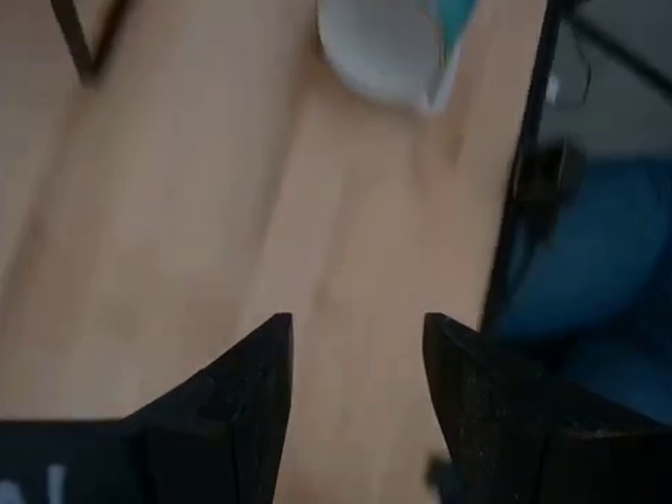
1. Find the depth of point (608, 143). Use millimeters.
It's roughly 1721 millimeters from the lens.
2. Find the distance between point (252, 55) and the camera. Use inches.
Roughly 13 inches.
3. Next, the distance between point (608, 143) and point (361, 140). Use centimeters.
Somewhere around 173 centimeters.
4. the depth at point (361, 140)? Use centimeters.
It's 35 centimeters away.
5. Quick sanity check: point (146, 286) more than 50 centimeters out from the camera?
No
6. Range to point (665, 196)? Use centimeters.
Estimated at 59 centimeters.
